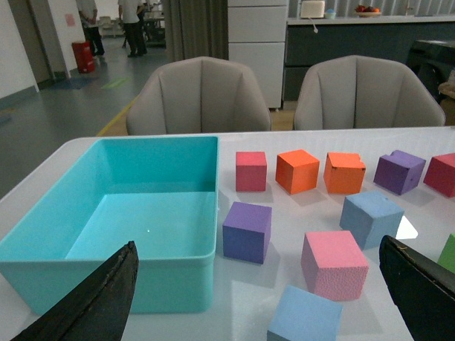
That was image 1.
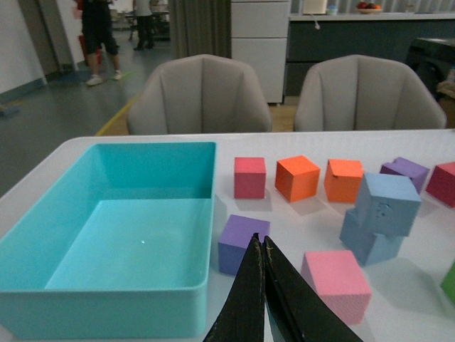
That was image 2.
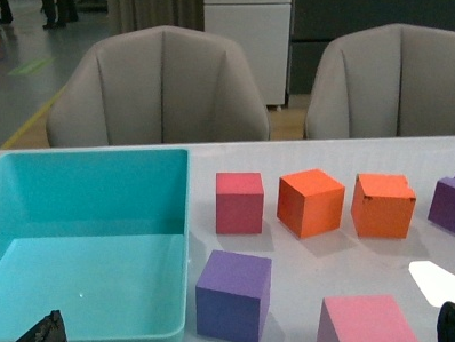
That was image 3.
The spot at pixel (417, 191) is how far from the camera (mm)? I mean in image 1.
Approx. 581 mm
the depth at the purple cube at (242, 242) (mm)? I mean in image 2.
Approx. 369 mm
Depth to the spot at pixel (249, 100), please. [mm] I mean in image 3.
Approx. 973 mm
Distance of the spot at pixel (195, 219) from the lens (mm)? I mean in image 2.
Approx. 502 mm
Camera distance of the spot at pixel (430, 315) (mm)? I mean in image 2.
Approx. 351 mm
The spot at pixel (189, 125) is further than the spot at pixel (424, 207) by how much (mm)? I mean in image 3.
Approx. 390 mm
